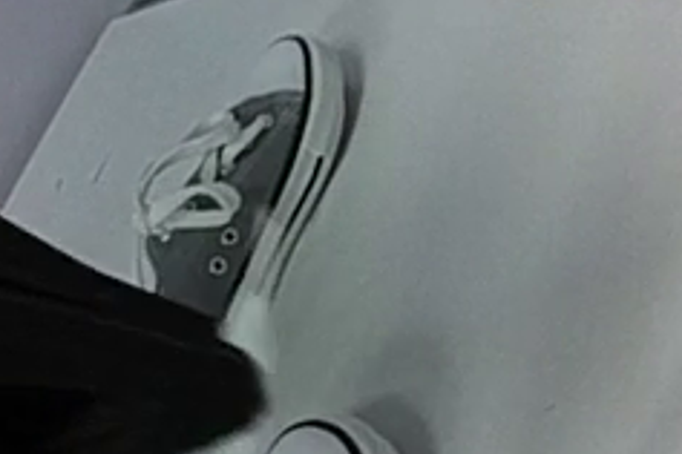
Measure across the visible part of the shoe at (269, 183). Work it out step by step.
Actual size ≈ 7.9 cm
Edges: (185, 140), (315, 207)
Apparent size = √((315 − 185)² + (207 − 140)²) = 146 px
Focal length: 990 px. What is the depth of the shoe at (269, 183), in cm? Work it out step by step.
Distance = focal length × actual size / apparent size = 990 × 7.9 / 146 = 53.6 cm
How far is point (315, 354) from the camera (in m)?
0.481
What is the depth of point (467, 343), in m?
0.422
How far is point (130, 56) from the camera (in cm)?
85.1
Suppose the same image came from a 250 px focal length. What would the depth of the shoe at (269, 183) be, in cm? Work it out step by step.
Distance = focal length × actual size / apparent size = 250 × 7.9 / 146 = 13.5 cm
